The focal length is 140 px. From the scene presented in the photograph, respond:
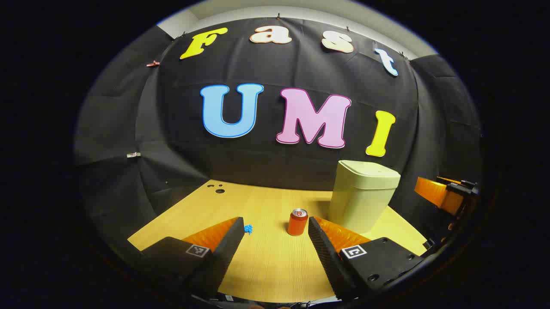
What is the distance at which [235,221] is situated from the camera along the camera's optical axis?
13.4 centimetres

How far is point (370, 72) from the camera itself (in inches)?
19.26

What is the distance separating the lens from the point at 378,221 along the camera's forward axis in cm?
46.6

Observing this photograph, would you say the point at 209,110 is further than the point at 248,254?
Yes

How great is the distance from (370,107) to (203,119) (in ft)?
3.056

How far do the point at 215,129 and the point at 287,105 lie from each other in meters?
0.404

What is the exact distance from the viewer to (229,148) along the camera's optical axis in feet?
2.396

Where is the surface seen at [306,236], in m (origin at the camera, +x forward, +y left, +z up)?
(0.434, -0.120, -0.332)

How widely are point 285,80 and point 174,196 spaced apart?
40.53 inches

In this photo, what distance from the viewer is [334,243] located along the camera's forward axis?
3.42 inches

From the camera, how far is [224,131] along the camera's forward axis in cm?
68.5

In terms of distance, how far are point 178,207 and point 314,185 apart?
29.71 inches

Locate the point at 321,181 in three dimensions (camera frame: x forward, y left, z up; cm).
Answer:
(76.3, -27.2, -14.9)

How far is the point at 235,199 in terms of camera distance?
26.18 inches

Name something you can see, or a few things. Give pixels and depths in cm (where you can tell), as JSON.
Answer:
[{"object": "pale green bin", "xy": [362, 195], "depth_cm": 35.7}, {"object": "orange pop can", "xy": [297, 221], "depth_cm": 42.2}, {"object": "wooden table", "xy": [266, 266]}, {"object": "small blue crumpled paper", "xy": [248, 228], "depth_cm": 45.7}]

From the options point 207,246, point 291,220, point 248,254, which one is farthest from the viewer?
point 291,220

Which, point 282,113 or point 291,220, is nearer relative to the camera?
point 291,220

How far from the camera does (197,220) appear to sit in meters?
0.451
